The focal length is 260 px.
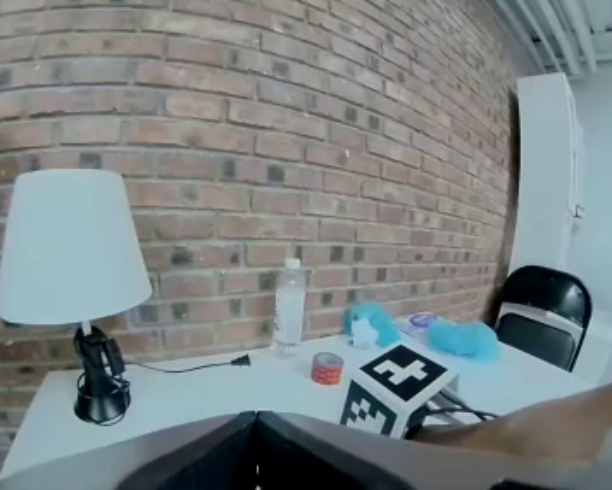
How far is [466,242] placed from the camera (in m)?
1.043

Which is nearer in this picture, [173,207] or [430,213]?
[173,207]

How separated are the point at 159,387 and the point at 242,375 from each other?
0.163m

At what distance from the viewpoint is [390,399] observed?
16.5 cm

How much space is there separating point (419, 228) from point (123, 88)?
0.860 meters

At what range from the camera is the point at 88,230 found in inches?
9.18

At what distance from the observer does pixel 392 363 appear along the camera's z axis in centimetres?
20.5

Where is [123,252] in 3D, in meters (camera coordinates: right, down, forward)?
(-0.222, 0.004, 0.273)

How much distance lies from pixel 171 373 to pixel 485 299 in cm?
146.5

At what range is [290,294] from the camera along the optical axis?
0.539m

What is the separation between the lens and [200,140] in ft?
1.524

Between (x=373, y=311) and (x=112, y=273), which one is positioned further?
(x=373, y=311)

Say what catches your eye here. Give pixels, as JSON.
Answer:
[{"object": "black chair", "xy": [540, 309]}]

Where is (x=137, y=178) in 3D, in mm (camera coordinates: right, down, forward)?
(-296, -130, 410)

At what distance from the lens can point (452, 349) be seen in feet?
2.119

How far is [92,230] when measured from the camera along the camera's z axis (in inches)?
9.32

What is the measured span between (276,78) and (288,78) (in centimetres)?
3.0

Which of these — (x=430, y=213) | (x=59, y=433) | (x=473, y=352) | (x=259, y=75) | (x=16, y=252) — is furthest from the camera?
(x=430, y=213)
